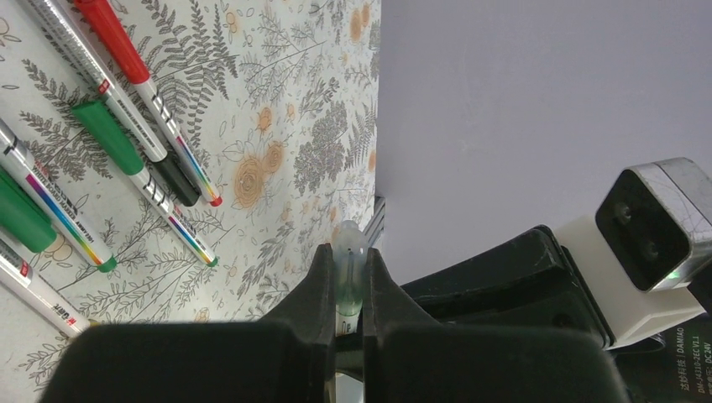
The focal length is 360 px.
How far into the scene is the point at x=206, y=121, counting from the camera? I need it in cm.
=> Its depth is about 24.6 cm.
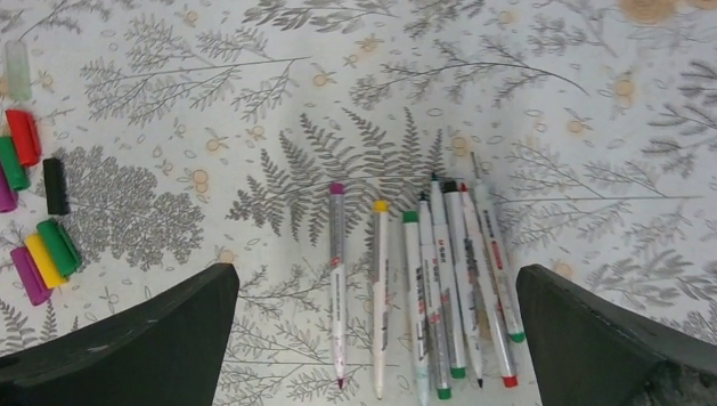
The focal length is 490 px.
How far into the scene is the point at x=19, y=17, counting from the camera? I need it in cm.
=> Its depth is about 38.0 cm.
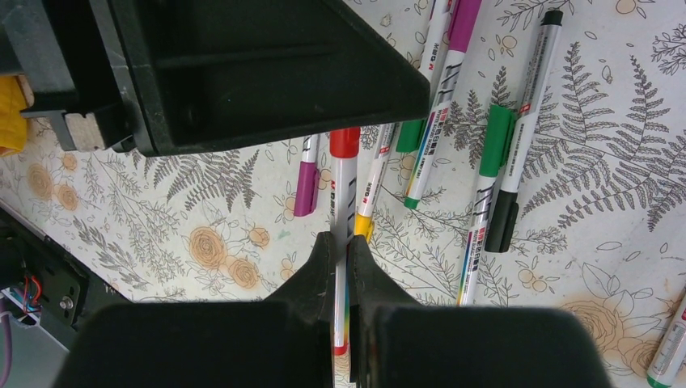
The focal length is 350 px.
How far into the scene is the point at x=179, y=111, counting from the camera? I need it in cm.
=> Its depth is about 9.3 cm.
